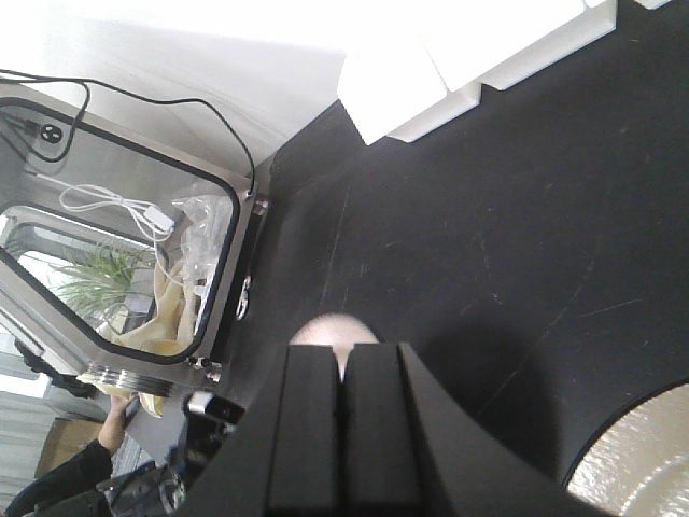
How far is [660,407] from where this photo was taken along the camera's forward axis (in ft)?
0.863

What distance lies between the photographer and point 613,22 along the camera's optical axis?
43.6 cm

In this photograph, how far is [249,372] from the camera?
0.891 meters

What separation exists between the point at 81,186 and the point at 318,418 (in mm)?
1046

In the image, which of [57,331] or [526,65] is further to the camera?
[57,331]

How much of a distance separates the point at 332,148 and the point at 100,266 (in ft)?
1.698

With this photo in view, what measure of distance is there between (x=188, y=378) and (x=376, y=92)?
62.7cm

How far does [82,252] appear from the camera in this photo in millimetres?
1045

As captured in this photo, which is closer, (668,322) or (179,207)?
(668,322)

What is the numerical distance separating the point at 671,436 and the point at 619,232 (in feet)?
0.511

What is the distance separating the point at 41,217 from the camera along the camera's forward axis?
1.017 metres

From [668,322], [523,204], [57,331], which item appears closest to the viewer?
[668,322]

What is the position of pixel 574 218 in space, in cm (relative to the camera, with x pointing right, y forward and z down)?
(17.5, 40.9, -1.8)

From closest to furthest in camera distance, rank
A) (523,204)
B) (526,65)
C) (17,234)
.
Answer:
(523,204) → (526,65) → (17,234)

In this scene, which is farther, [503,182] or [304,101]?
[304,101]

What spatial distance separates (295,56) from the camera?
3.029ft

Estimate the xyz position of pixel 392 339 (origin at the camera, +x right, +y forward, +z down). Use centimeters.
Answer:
(5.0, 56.4, 10.4)

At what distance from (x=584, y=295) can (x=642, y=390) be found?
0.253ft

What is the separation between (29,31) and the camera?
3.107 feet

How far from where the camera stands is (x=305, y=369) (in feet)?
0.337

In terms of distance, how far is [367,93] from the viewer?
0.623 metres

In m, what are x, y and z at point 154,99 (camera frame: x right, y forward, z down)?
(-0.389, 1.096, -0.291)

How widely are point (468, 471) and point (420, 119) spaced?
1.905 ft
